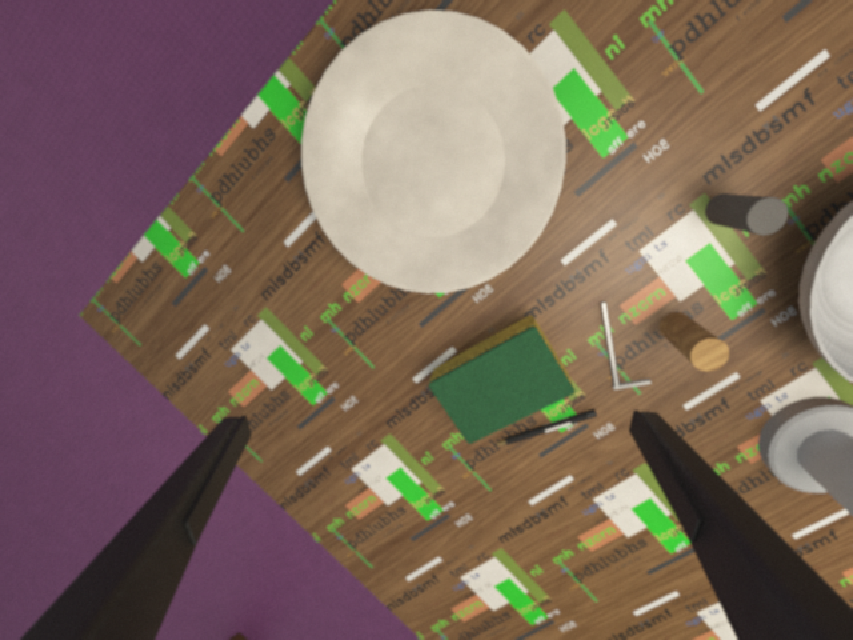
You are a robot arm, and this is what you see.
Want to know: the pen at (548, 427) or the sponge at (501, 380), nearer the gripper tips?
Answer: The sponge.
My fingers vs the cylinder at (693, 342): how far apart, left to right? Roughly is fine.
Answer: Right: 20 cm.
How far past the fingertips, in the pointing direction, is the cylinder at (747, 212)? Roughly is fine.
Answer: 22 cm.
